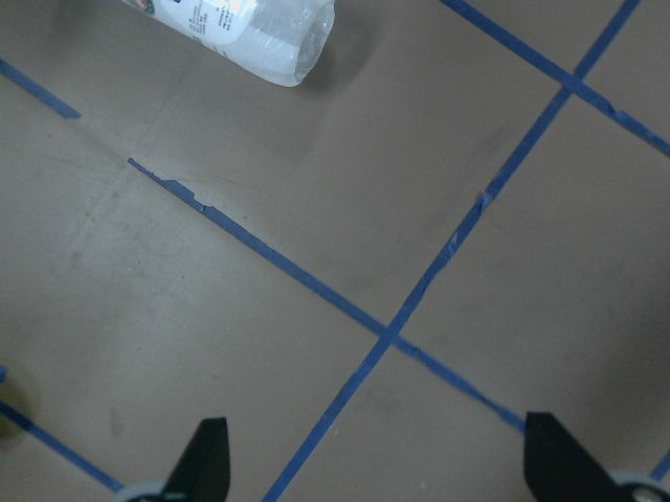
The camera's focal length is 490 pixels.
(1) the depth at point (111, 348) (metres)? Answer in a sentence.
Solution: In this image, the depth of point (111, 348) is roughly 0.401 meters.
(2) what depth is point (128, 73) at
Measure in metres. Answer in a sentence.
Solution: In camera coordinates, point (128, 73) has a depth of 0.384 meters.
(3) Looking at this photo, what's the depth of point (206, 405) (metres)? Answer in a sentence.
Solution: From the look of it, point (206, 405) is 0.400 meters from the camera.
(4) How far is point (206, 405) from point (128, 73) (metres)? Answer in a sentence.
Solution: The actual distance between point (206, 405) and point (128, 73) is close to 0.274 meters.
